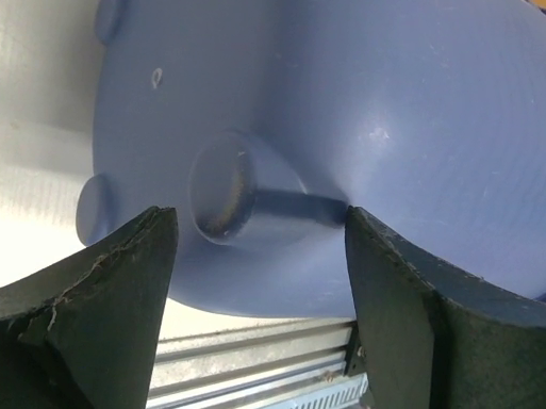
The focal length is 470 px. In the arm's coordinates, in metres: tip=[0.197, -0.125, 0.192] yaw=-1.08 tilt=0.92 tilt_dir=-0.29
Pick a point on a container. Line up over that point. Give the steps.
Container: pixel (333, 76)
Where the gripper would land: (255, 224)
Error right in the image ≈ 0.024 m
Error up in the image ≈ 0.045 m
Image right, in the arm's axes = (cos(yaw), sin(yaw)) = (cos(-1.08), sin(-1.08)) = (0.471, -0.882)
Image up, in the arm's axes = (-sin(yaw), cos(yaw)) = (0.882, 0.471)
Move = error right × image right + error up × image up = 0.024 × (0.471, -0.882) + 0.045 × (0.882, 0.471) = (0.051, 0.000) m
Target = tip + move = (0.197, -0.125) + (0.051, 0.000) = (0.248, -0.125) m
Distance to move = √(0.051² + 0.000²) = 0.051 m
Lined up to begin with (within 0.02 m)? 0.051 ≥ 0.02, so no
